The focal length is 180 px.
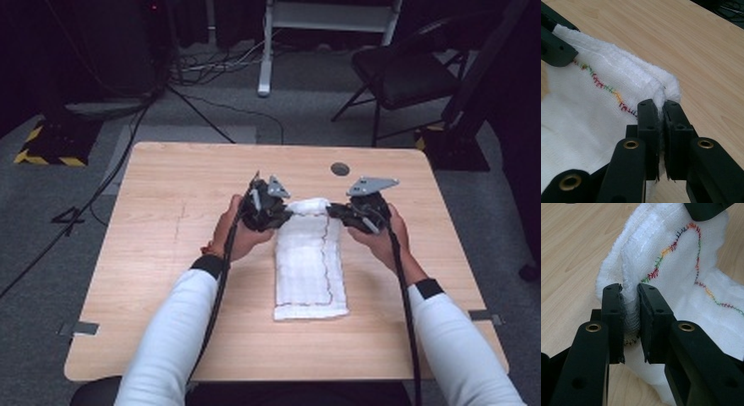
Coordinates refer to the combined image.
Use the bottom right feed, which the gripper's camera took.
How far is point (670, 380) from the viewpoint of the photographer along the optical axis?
3.07 inches

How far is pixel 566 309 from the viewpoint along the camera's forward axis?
0.595 ft

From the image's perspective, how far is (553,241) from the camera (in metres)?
0.23

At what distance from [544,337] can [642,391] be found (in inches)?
4.06

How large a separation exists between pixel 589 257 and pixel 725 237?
17.2cm

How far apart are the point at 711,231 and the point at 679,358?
0.437 ft

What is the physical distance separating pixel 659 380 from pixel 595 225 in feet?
0.69

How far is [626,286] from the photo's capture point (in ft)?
0.32

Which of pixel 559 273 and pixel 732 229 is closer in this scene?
pixel 559 273

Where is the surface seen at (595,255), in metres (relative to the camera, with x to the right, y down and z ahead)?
(-0.058, -0.060, 0.218)

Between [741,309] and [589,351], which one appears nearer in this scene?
[589,351]

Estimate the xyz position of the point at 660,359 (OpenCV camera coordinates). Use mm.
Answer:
(8, 26, 87)

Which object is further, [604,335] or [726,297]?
[726,297]

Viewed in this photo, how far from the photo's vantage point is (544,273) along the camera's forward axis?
0.659 ft

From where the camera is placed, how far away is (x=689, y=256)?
0.504 ft

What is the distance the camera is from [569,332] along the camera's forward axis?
17.0cm

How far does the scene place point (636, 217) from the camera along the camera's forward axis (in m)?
0.12
